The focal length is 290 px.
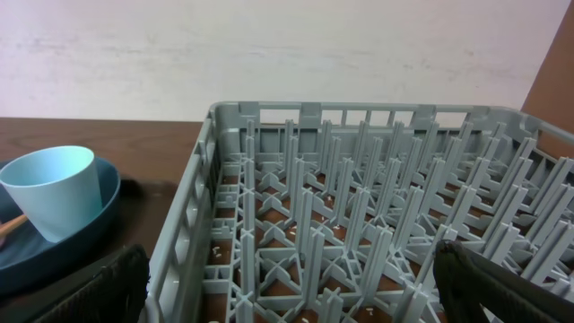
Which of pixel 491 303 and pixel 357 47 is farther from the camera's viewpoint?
pixel 357 47

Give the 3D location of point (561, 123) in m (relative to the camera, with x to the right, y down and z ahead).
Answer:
(0.529, -0.070, 0.550)

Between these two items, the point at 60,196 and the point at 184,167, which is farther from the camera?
the point at 184,167

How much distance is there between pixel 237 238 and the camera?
32.1 centimetres

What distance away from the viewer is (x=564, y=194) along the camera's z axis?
0.305m

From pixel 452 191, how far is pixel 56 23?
0.722 metres

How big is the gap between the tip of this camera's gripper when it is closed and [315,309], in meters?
0.184

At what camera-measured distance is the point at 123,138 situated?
1.734 ft

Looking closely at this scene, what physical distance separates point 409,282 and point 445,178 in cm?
20.1

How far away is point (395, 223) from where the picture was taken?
34.5 cm

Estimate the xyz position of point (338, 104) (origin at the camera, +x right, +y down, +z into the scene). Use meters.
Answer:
(0.083, -0.085, 0.447)

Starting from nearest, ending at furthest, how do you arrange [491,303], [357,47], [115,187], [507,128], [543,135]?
[491,303], [115,187], [543,135], [507,128], [357,47]

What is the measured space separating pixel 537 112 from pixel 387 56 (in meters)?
0.341

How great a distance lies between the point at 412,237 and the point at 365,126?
0.166 metres

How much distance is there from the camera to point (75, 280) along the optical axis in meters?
0.067

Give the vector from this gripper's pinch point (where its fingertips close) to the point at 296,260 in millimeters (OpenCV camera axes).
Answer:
(12, 65, 193)

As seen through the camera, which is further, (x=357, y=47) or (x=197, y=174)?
(x=357, y=47)

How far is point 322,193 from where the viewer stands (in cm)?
40.6

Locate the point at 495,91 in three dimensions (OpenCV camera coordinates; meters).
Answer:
(0.449, -0.145, 0.612)

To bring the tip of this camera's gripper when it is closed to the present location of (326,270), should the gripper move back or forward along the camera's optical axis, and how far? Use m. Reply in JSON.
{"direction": "forward", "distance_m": 0.178}

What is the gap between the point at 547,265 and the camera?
0.884ft

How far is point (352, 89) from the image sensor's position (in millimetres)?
597

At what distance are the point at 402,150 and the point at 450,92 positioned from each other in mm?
266

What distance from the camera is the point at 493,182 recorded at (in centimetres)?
41.5

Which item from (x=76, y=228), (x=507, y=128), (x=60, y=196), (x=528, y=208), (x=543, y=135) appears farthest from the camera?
(x=507, y=128)

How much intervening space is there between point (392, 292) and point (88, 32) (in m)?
0.632

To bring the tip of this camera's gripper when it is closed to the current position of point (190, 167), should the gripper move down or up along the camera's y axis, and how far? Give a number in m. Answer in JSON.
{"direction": "up", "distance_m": 0.028}
